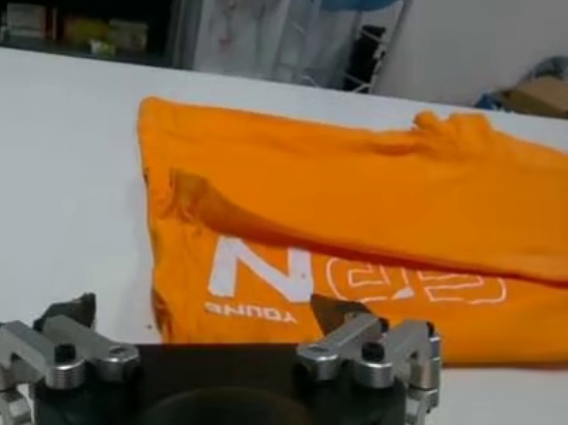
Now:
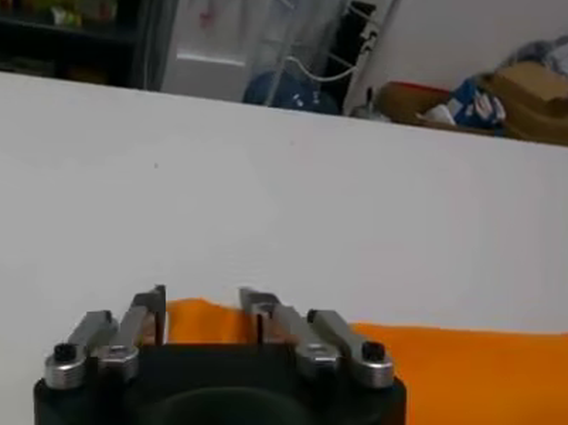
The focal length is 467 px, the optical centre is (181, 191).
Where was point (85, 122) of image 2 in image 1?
[104, 80]
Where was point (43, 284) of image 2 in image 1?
[70, 147]
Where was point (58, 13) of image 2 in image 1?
[95, 43]
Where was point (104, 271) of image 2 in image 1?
[108, 145]
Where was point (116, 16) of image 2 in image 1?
[146, 45]
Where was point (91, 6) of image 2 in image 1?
[123, 37]
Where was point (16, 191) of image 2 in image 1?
[56, 109]
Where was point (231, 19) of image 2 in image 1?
[247, 43]
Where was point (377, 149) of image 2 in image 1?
[326, 104]
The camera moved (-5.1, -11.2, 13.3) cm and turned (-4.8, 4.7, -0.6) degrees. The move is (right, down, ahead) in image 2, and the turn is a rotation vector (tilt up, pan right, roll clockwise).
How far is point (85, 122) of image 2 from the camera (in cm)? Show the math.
Match in image 1: (104, 80)
Lens distortion: small
Corrected for the turn = (104, 80) rotated by (4.8, -4.7, 0.6) degrees = (63, 34)
Disparity in y = 34 - 122 = -88 px
Pixels from centre = 34 - 191 = -157 px
Depth = (focal length * move down - pixels from centre * move ahead) / disparity = (467 * (-11.2) - (-157) * 13.3) / (-88) = (-5230.4 - (-2088.1)) / (-88) = -3142.3 / (-88) = 35.7 cm
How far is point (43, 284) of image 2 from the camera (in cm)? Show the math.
Match in image 1: (70, 147)
Lens distortion: small
Corrected for the turn = (70, 147) rotated by (4.8, -4.7, 0.6) degrees = (28, 104)
Disparity in y = 104 - 284 = -180 px
Pixels from centre = 104 - 191 = -87 px
Depth = (focal length * move down - pixels from centre * move ahead) / disparity = (467 * (-11.2) - (-87) * 13.3) / (-180) = (-5230.4 - (-1157.1)) / (-180) = -4073.3 / (-180) = 22.6 cm
